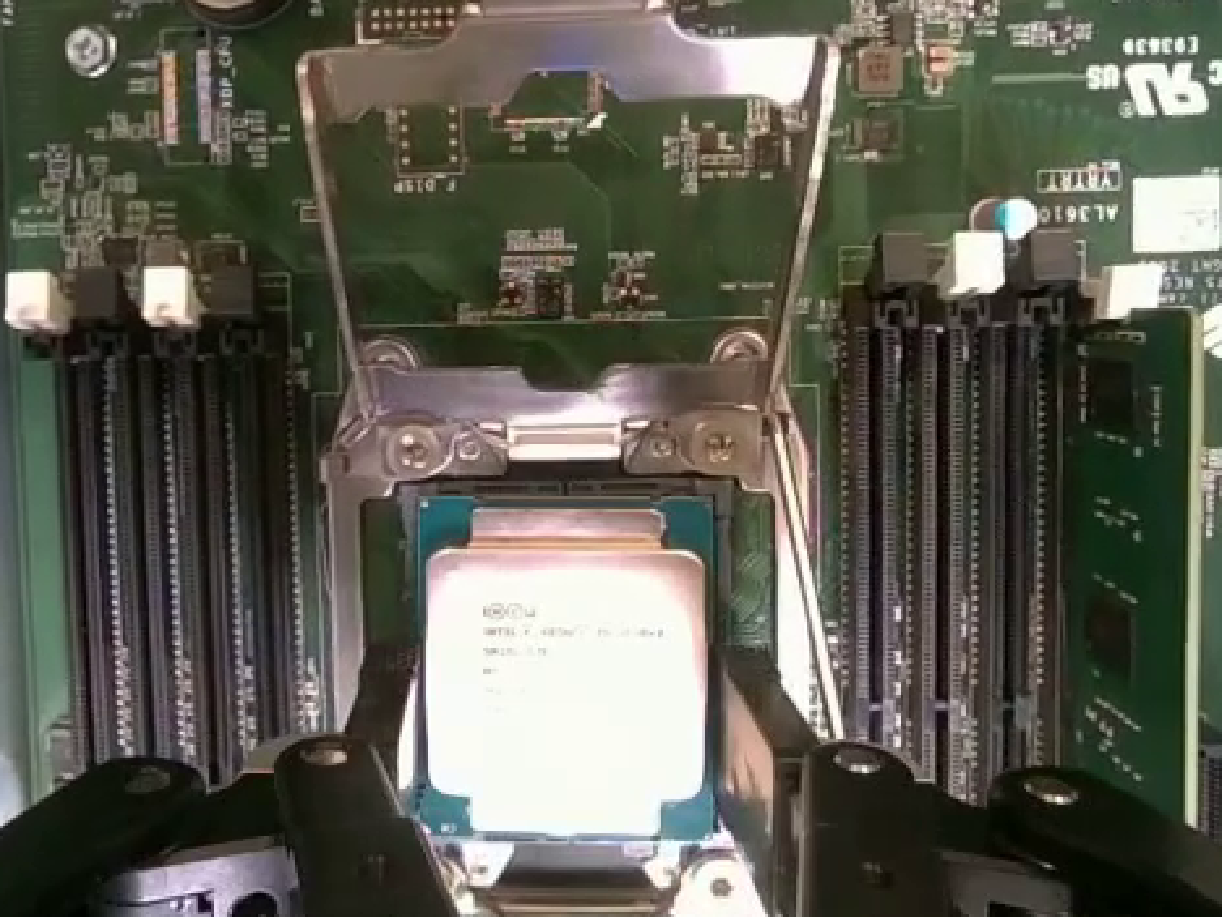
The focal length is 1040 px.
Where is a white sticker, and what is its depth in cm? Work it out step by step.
Position in the image: (1176, 207)
Opposite edges: (1134, 214), (1220, 214)
Apparent size = 1220 − 1134 = 86 px
Actual size ≈ 1.3 cm
Distance = focal length × actual size ÷ apparent size = 1040 × 1.3 ÷ 86 = 15.7 cm
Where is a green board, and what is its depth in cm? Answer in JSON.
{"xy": [1066, 82], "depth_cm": 15.6}
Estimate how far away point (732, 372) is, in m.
0.160
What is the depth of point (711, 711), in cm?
15.0
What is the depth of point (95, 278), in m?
0.148
